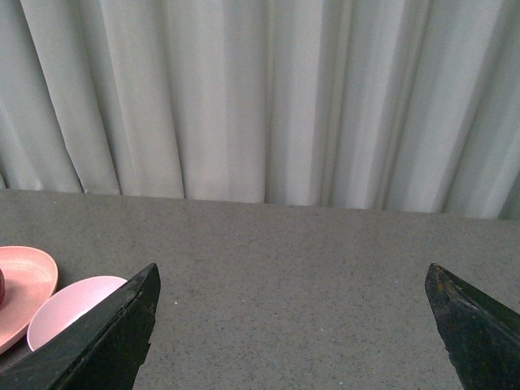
**I want to know the distance between the gripper fingertips and the small pale pink bowl at (x=73, y=301). Give it in centimetres.**
43.1 cm away.

